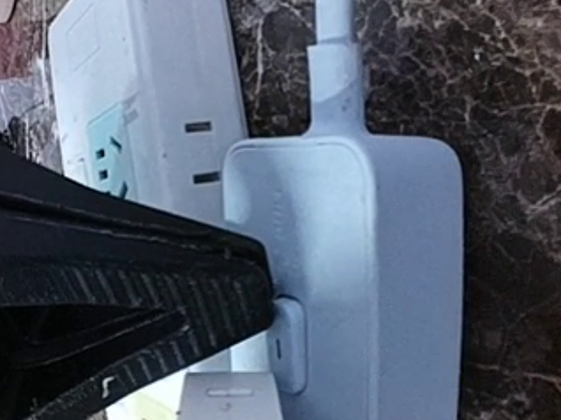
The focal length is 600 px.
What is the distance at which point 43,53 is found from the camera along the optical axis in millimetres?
315

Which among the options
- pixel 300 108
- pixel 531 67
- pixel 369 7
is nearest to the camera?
pixel 531 67

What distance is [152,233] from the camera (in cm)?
10.1

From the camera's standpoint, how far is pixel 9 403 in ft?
0.372

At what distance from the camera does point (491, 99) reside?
101 millimetres

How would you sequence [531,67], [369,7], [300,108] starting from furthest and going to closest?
[300,108], [369,7], [531,67]

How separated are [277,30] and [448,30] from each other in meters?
0.052

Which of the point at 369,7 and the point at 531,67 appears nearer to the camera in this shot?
the point at 531,67

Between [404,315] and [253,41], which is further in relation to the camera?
[253,41]

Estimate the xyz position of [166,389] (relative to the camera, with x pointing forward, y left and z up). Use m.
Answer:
(0.157, 0.030, -0.049)

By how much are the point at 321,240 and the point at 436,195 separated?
0.069 ft

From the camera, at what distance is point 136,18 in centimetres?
14.3

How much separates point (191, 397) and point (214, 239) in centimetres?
2.7

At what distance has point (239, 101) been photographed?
0.158 meters

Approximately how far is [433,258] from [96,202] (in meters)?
0.059

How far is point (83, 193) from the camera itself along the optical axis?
104 mm

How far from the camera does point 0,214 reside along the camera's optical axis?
3.75 inches

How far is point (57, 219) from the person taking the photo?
10.0 centimetres

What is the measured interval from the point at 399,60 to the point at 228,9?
6.4cm

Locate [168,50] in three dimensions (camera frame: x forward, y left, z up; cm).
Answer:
(14.6, 2.8, 4.0)

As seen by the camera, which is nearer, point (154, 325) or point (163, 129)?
point (154, 325)

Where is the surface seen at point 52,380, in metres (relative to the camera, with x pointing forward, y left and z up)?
(0.114, 0.046, -0.035)

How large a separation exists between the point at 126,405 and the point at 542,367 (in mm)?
137
